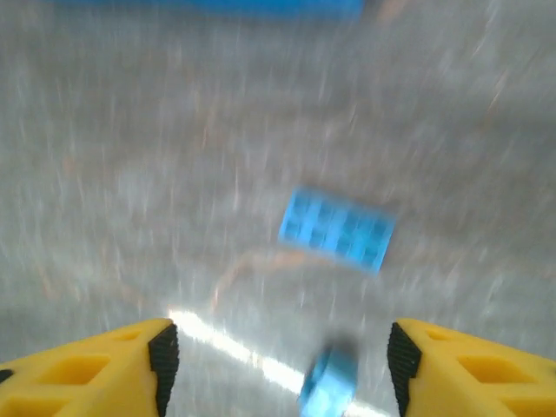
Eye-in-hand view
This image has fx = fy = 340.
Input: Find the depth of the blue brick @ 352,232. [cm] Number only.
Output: 19.9
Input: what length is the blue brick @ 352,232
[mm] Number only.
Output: 63
